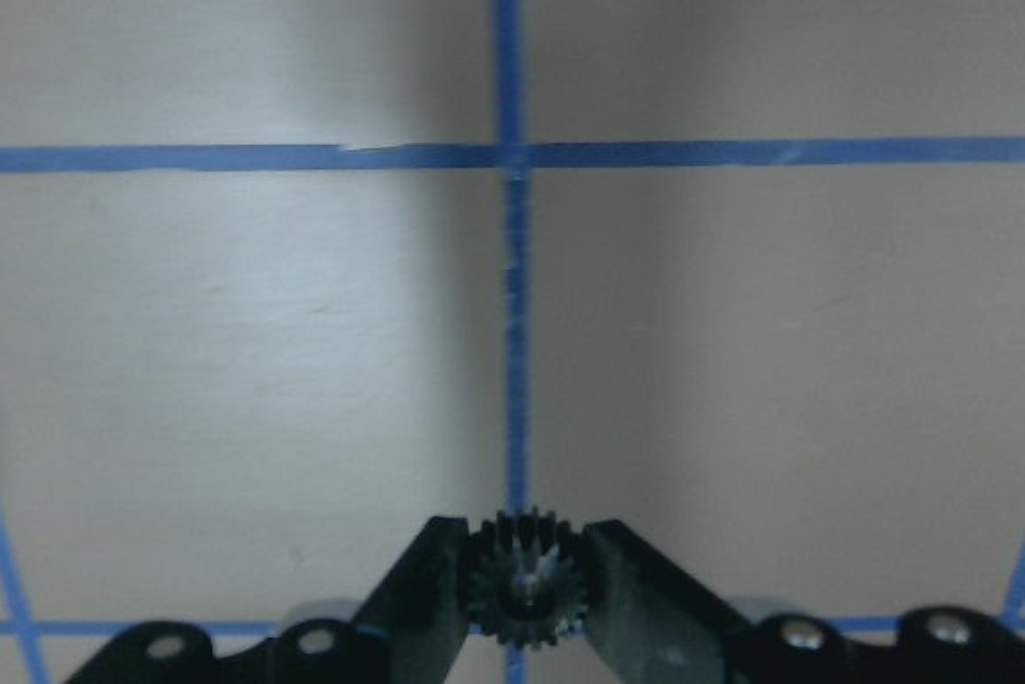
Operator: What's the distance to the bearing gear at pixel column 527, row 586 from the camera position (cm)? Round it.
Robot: roughly 14 cm
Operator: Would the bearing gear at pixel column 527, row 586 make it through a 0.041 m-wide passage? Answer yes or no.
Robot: yes
